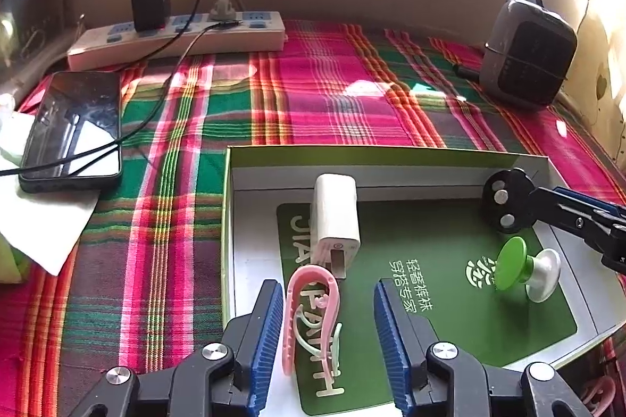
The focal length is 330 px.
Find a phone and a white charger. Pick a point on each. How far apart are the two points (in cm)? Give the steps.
Phone: at (76, 117), depth ≈ 19.1 cm
White charger: at (333, 220), depth ≈ 14.9 cm
Offset in the image plane ≈ 20.7 cm
Depth offset = 19.1 − 14.9 = 4.2 cm
Distance = √(offset in the image plane² + depth offset²) = √(20.7² + 4.2²) = 21.1 cm
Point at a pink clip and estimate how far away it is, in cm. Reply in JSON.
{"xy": [304, 275], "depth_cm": 13.8}
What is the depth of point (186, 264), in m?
0.160
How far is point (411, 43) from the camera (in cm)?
42.2
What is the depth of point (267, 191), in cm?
19.6
